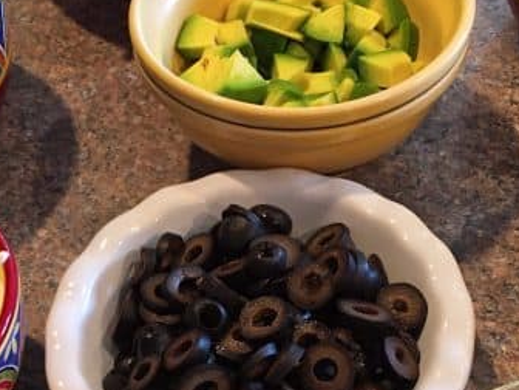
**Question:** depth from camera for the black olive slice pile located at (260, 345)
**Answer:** 516 mm

